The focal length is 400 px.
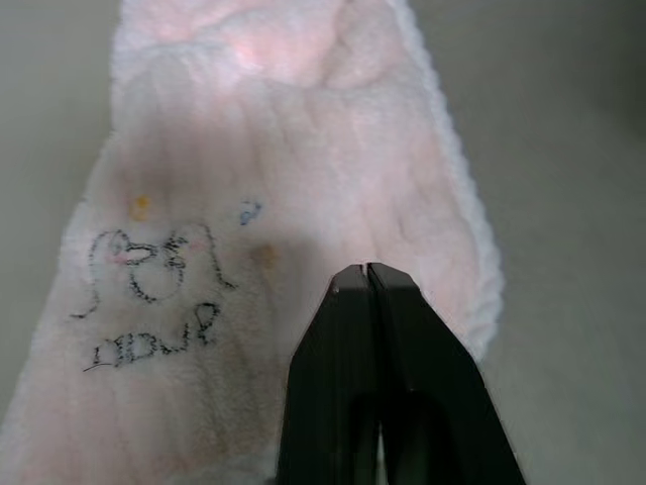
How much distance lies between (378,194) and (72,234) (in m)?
0.11

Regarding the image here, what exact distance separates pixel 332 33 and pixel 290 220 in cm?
9.8

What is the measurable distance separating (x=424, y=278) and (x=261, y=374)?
0.202ft

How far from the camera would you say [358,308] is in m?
0.07

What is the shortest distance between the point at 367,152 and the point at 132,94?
0.321 ft

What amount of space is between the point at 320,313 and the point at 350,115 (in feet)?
0.34

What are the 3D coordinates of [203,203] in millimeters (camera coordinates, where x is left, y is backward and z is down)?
(44, -145, -15)

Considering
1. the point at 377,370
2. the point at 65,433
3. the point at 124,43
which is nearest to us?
the point at 377,370

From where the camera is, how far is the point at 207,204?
0.14 m

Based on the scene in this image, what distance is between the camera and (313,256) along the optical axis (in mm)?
136

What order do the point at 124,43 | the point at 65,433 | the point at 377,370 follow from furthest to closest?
the point at 124,43, the point at 65,433, the point at 377,370

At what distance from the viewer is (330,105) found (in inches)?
6.25

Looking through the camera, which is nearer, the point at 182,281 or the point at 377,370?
the point at 377,370

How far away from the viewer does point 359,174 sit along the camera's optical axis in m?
0.15

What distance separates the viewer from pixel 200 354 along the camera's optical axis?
12.4 cm

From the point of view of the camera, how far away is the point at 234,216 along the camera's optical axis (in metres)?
0.14

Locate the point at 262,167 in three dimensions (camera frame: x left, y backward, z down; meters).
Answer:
(0.022, -0.149, -0.029)

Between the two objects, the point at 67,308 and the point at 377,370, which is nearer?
the point at 377,370

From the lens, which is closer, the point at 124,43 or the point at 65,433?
the point at 65,433

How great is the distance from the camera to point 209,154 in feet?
0.50

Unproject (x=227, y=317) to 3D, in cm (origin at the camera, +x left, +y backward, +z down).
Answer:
(3.1, -12.9, 2.4)

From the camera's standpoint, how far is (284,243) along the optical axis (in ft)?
0.45

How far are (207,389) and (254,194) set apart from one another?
0.07m
